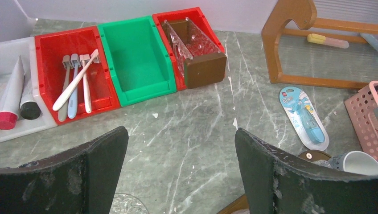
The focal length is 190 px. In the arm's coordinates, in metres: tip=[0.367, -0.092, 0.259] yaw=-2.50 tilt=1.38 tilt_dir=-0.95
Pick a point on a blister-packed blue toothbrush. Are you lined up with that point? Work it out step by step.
Blister-packed blue toothbrush: at (303, 116)
Going straight down, the gripper lands at: (170, 177)
Error right in the picture ≈ 0.298 m
Error up in the picture ≈ 0.140 m
Picture right, in the arm's axes = (cos(yaw), sin(yaw)) = (cos(-2.50), sin(-2.50)) = (-0.801, -0.598)
Picture up, in the arm's axes = (-sin(yaw), cos(yaw)) = (0.598, -0.801)
Move = error right · picture right + error up · picture up = 0.298 · (-0.801, -0.598) + 0.140 · (0.598, -0.801) = (-0.155, -0.290) m
Target = tip + move = (0.367, -0.092) + (-0.155, -0.290) = (0.212, -0.382) m
Distance to move = √((-0.155)² + (-0.290)²) = 0.329 m
Lined up (within 0.02 m)? 0.329 ≥ 0.02, so no
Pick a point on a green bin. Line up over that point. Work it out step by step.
Green bin: at (134, 58)
Going straight down, the gripper lands at: (170, 177)
Error right in the picture ≈ -0.105 m
Error up in the picture ≈ 0.274 m
Picture right, in the arm's axes = (cos(yaw), sin(yaw)) = (cos(-2.50), sin(-2.50)) = (-0.801, -0.598)
Picture up, in the arm's axes = (-sin(yaw), cos(yaw)) = (0.598, -0.801)
Move = error right · picture right + error up · picture up = -0.105 · (-0.801, -0.598) + 0.274 · (0.598, -0.801) = (0.248, -0.157) m
Target = tip + move = (0.367, -0.092) + (0.248, -0.157) = (0.615, -0.249) m
Distance to move = √(0.248² + (-0.157)²) = 0.294 m
Already lined up (within 0.02 m)? 0.294 ≥ 0.02, so no
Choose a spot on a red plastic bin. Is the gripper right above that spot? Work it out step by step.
Red plastic bin: at (45, 49)
Going straight down, the gripper lands at: (170, 177)
Error right in the picture ≈ -0.267 m
Error up in the picture ≈ 0.226 m
Picture right, in the arm's axes = (cos(yaw), sin(yaw)) = (cos(-2.50), sin(-2.50)) = (-0.801, -0.598)
Picture up, in the arm's axes = (-sin(yaw), cos(yaw)) = (0.598, -0.801)
Move = error right · picture right + error up · picture up = -0.267 · (-0.801, -0.598) + 0.226 · (0.598, -0.801) = (0.349, -0.021) m
Target = tip + move = (0.367, -0.092) + (0.349, -0.021) = (0.716, -0.113) m
Distance to move = √(0.349² + (-0.021)²) = 0.350 m
Lined up (within 0.02 m)? 0.350 ≥ 0.02, so no
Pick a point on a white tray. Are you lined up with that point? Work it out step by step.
White tray: at (22, 125)
Going straight down, the gripper lands at: (170, 177)
Error right in the picture ≈ -0.268 m
Error up in the picture ≈ 0.074 m
Picture right, in the arm's axes = (cos(yaw), sin(yaw)) = (cos(-2.50), sin(-2.50)) = (-0.801, -0.598)
Picture up, in the arm's axes = (-sin(yaw), cos(yaw)) = (0.598, -0.801)
Move = error right · picture right + error up · picture up = -0.268 · (-0.801, -0.598) + 0.074 · (0.598, -0.801) = (0.259, 0.101) m
Target = tip + move = (0.367, -0.092) + (0.259, 0.101) = (0.626, 0.009) m
Distance to move = √(0.259² + 0.101²) = 0.278 m
Lined up (within 0.02 m)? 0.278 ≥ 0.02, so no
